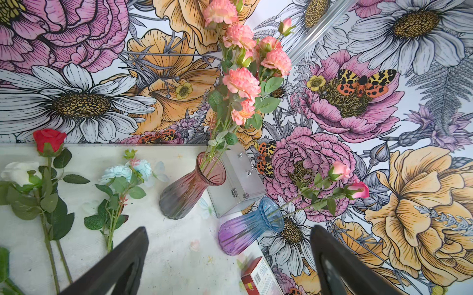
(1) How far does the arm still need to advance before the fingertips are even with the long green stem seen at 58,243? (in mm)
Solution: 147
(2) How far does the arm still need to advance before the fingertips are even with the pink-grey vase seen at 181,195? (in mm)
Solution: 295
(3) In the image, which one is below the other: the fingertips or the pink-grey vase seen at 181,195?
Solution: the fingertips
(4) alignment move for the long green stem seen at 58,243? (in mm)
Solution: 344 left, then 228 down
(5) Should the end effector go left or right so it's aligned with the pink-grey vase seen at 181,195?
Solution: left
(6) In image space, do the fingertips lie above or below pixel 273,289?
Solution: above
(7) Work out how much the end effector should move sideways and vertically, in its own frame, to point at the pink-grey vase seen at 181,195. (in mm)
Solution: 142 left, then 248 down
